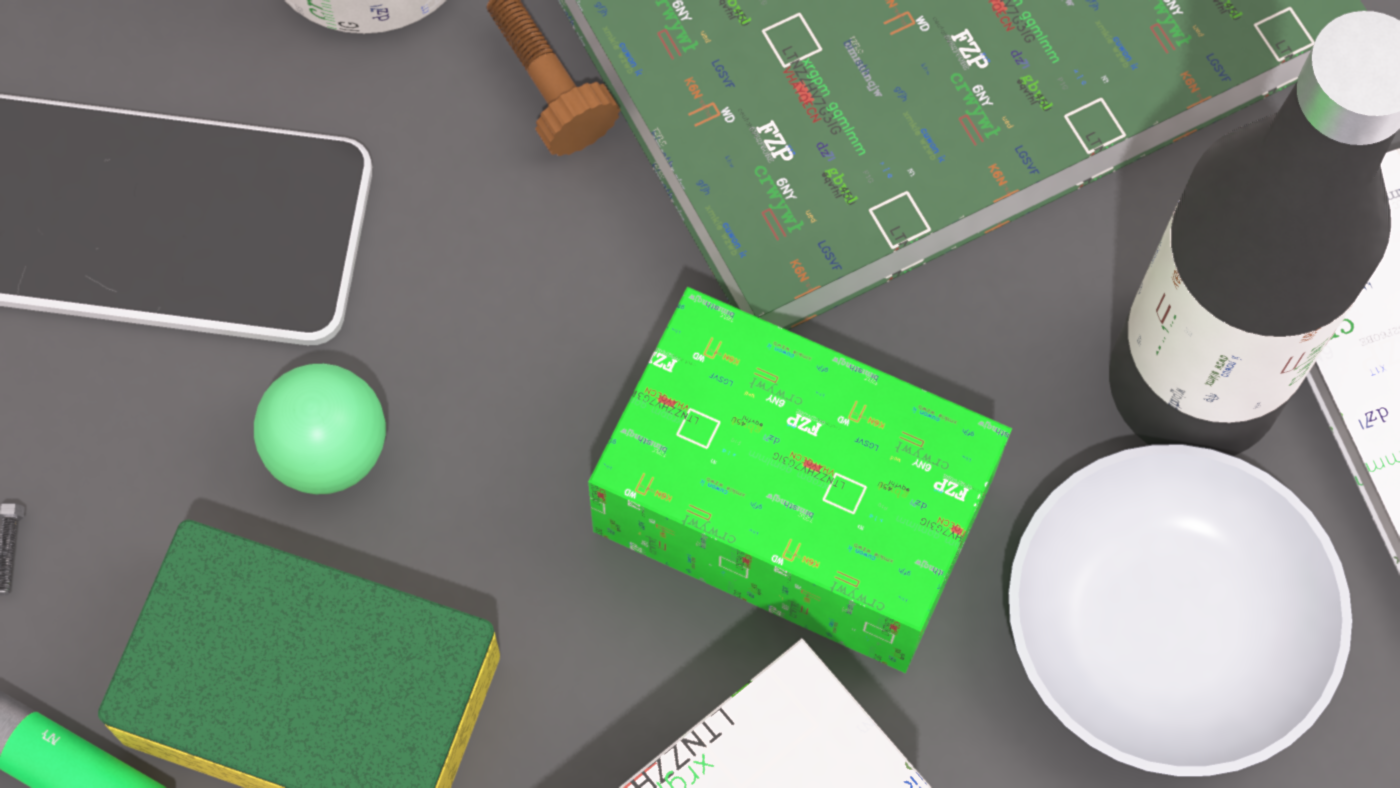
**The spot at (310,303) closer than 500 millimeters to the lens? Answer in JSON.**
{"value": false}

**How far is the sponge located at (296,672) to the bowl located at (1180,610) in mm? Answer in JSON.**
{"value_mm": 287}

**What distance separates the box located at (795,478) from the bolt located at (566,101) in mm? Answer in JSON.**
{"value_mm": 165}

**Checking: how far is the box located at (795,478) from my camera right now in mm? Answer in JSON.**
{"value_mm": 799}

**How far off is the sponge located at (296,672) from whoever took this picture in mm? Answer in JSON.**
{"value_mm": 795}

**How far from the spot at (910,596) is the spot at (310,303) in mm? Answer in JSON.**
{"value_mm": 233}

